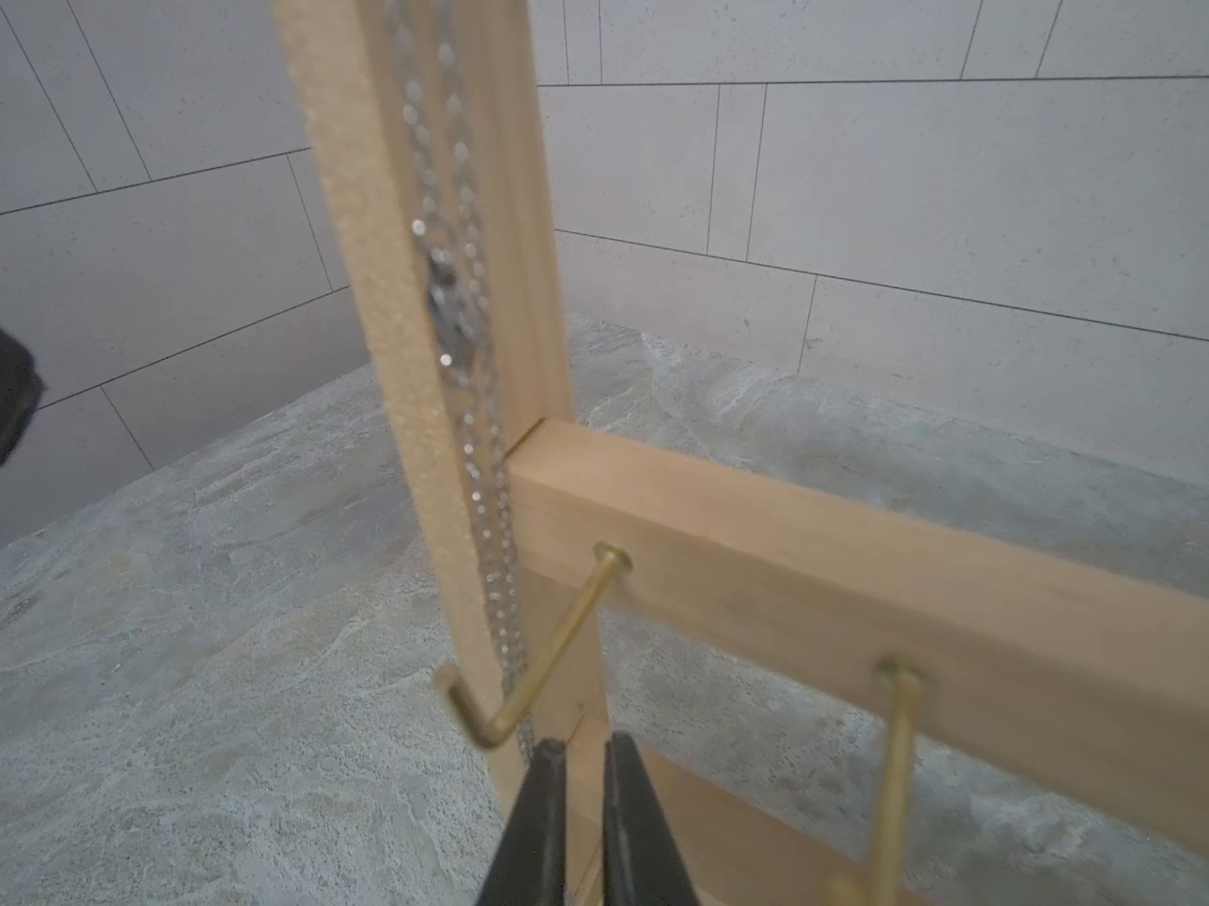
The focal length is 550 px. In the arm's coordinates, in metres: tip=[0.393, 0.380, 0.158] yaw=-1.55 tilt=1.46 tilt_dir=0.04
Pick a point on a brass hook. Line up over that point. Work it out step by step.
Brass hook: at (488, 731)
Going straight down, the gripper lands at: (584, 760)
Offset right in the picture ≈ -0.008 m
Offset up in the picture ≈ -0.014 m (measured parallel to the ground, though from here the point appears above the landing spot)
Picture right, in the arm's axes = (cos(yaw), sin(yaw)) = (cos(-1.55), sin(-1.55)) = (0.021, -1.000)
Picture up, in the arm's axes = (-sin(yaw), cos(yaw)) = (1.000, 0.021)
Move = offset right * picture right + offset up * picture up = -0.008 * (0.021, -1.000) + (-0.014) * (1.000, 0.021) = (-0.014, 0.008) m
Goal = tip + move = (0.393, 0.380) + (-0.014, 0.008) = (0.379, 0.388) m
Length of the move = sqrt((-0.014)^2 + 0.008^2) = 0.016 m
Lined up already (within 0.02 m)? 0.016 < 0.02, so yes
